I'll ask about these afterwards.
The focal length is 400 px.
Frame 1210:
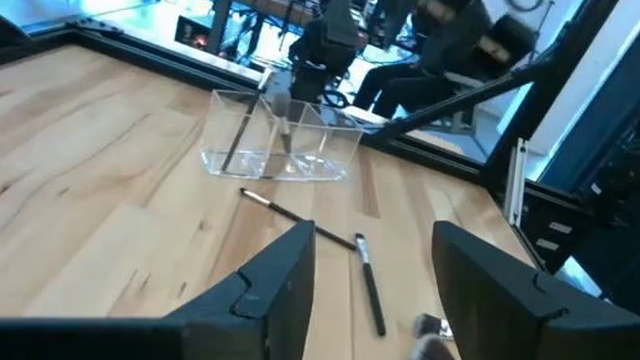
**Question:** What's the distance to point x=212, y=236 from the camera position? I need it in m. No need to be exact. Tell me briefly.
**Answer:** Point x=212, y=236 sits about 0.38 m away.

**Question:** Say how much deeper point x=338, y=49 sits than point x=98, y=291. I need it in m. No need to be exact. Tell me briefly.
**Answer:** Around 0.31 m, I think.

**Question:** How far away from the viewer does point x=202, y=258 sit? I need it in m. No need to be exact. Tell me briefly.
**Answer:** 0.35 m from the camera.

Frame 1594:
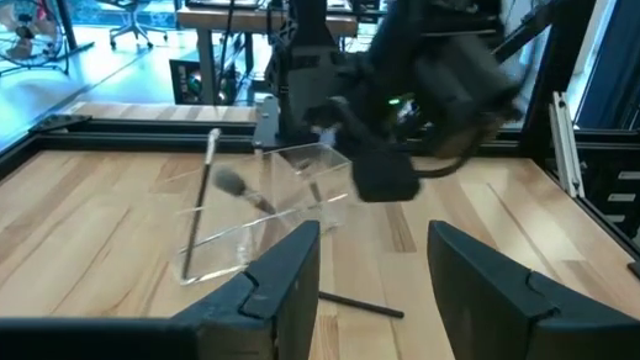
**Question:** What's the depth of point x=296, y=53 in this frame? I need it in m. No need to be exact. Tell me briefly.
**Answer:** Close to 0.49 m.

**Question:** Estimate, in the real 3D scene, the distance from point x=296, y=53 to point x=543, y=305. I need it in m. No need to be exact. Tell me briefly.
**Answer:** 0.47 m or so.

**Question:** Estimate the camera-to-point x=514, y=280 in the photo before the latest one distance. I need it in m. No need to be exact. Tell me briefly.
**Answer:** Looks like 0.07 m.

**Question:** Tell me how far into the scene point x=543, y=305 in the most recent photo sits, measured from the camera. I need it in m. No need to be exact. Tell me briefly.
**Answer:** 0.06 m from the camera.

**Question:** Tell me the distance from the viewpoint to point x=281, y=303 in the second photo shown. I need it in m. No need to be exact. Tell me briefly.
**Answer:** Depth: 0.06 m.

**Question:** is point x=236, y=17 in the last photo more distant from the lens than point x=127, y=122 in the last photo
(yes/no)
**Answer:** yes

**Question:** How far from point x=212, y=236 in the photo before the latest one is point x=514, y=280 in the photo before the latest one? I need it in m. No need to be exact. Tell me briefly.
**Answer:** Best guess: 0.34 m.

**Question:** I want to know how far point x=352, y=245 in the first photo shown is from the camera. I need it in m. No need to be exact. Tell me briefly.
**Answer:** I'd estimate 0.43 m.

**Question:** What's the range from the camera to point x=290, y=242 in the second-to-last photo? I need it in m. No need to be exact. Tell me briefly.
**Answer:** Depth: 0.09 m.

